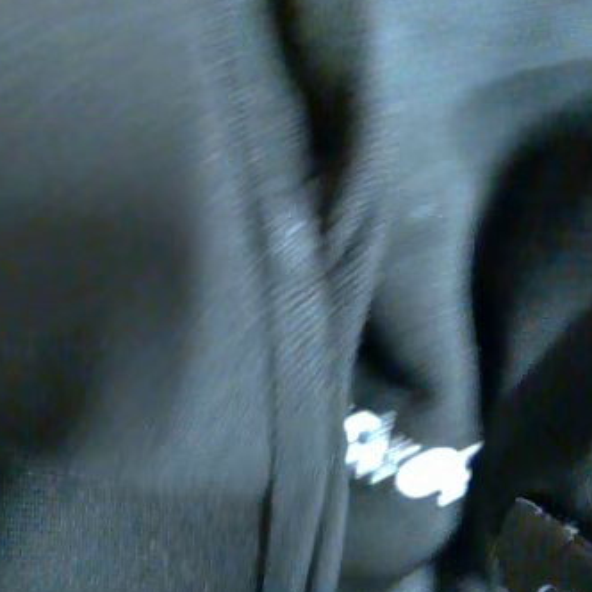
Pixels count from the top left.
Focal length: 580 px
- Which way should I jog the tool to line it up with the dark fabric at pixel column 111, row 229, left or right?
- Left
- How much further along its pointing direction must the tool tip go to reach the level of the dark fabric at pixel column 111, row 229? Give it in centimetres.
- 1.5 cm
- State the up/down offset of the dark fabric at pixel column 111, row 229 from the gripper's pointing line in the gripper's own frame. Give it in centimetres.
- 4.4 cm up
